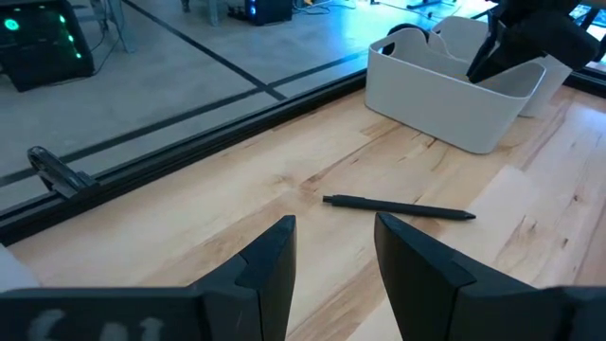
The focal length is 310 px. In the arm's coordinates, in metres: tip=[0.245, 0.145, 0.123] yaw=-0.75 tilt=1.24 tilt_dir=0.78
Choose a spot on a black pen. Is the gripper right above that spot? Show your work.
Black pen: pixel (358, 203)
Where the gripper would land: below the picture
Offset right in the picture ≈ 0.050 m
Offset up in the picture ≈ 0.134 m
Picture right, in the arm's axes = (cos(yaw), sin(yaw)) = (cos(-0.75), sin(-0.75)) = (0.732, -0.682)
Picture up, in the arm's axes = (-sin(yaw), cos(yaw)) = (0.682, 0.732)
Move = offset right * picture right + offset up * picture up = 0.050 * (0.732, -0.682) + 0.134 * (0.682, 0.732) = (0.128, 0.064) m
Target = tip + move = (0.245, 0.145) + (0.128, 0.064) = (0.373, 0.209) m
Distance to move = sqrt(0.128^2 + 0.064^2) = 0.143 m
Lined up (within 0.02 m)? 0.143 >= 0.02, so no
